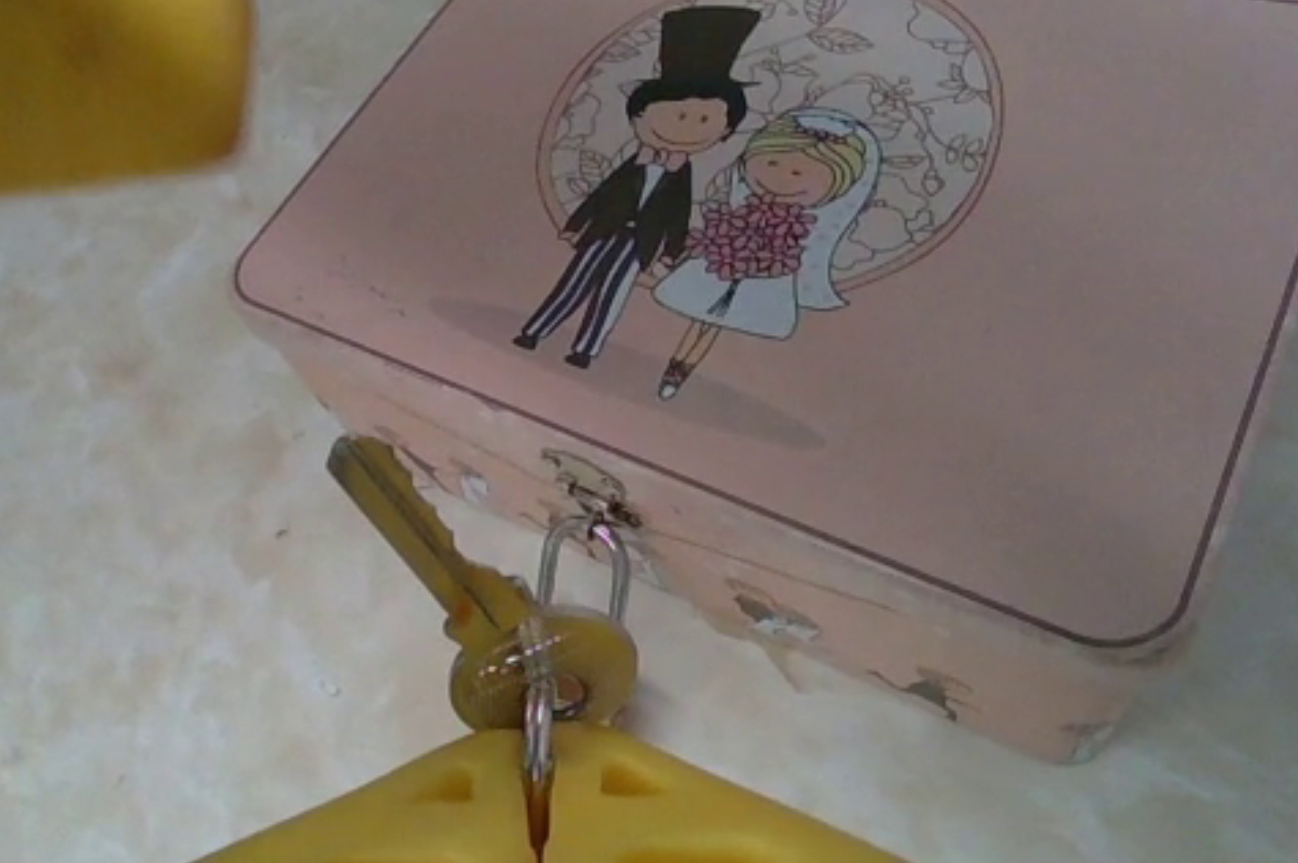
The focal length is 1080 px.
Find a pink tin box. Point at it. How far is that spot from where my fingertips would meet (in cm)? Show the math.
Where the fingertips would meet: at (529, 788), depth ~ 9.3 cm
Pink tin box: at (864, 269), depth ~ 24.6 cm
Ahead = object depth - fingertip depth = 24.6 - 9.3 = 15.3 cm
Right of the fingertips ~ 7.8 cm
Down from the fingertips ~ -6.1 cm
Distance = sqrt(ahead**2 + right**2 + down**2) = sqrt(15.3**2 + 7.8**2 + (-6.1)**2) = 18.2 cm
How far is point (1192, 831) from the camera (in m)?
0.244
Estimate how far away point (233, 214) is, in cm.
44.2
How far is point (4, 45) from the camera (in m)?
0.087
